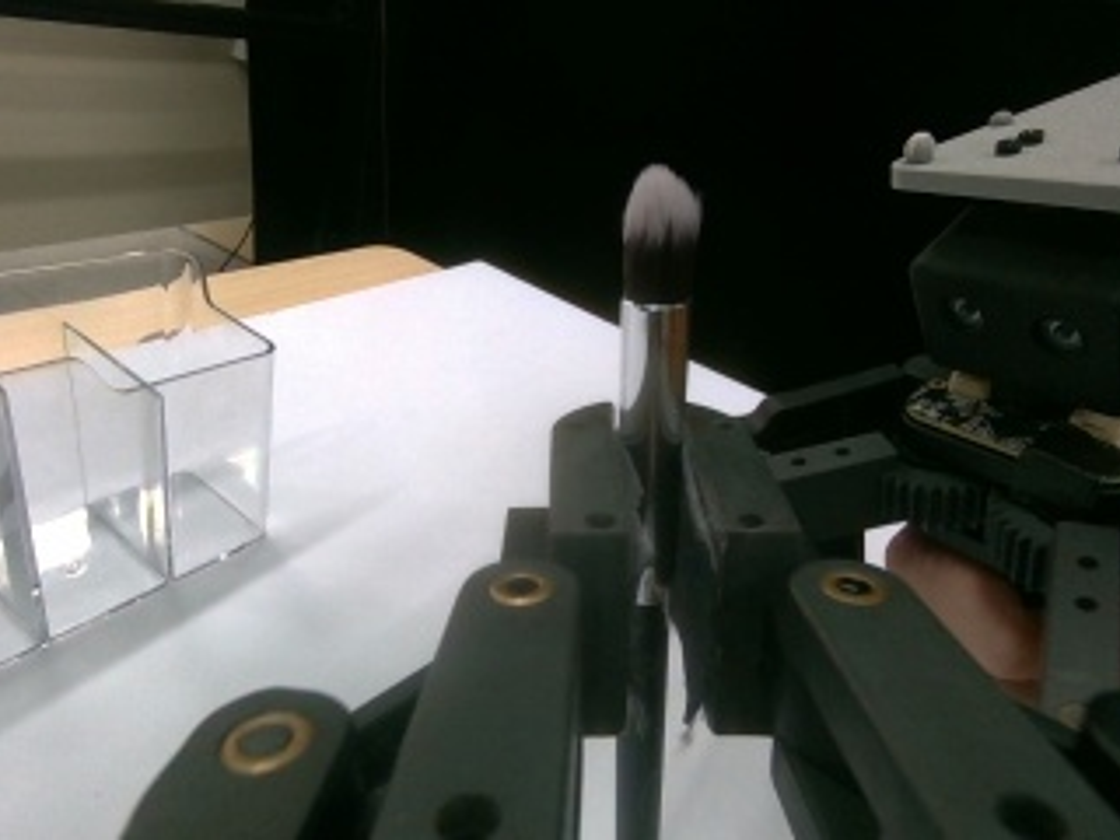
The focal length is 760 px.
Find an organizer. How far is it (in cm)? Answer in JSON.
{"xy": [54, 390], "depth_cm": 20.3}
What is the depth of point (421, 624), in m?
0.285
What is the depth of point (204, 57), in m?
1.456
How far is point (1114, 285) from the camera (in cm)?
13.5
